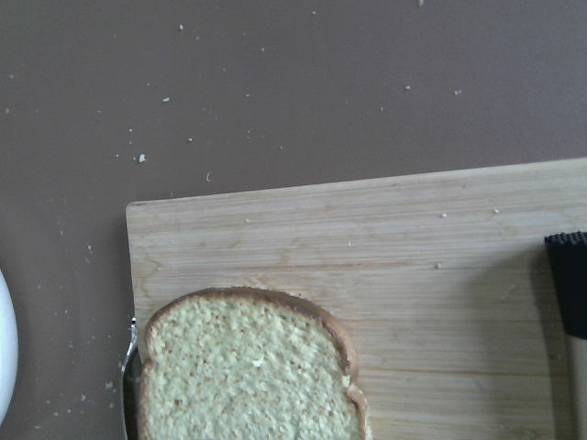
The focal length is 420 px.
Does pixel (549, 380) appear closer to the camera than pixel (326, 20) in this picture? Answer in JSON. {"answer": true}
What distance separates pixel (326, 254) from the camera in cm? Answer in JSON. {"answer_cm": 20.0}
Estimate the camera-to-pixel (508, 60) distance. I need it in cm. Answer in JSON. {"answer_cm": 19.0}
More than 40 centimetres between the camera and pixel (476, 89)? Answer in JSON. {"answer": false}
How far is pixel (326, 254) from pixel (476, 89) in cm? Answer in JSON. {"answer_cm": 10.2}
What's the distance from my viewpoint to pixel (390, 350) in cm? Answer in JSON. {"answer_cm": 19.3}
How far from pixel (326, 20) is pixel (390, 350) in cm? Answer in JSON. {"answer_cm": 16.4}
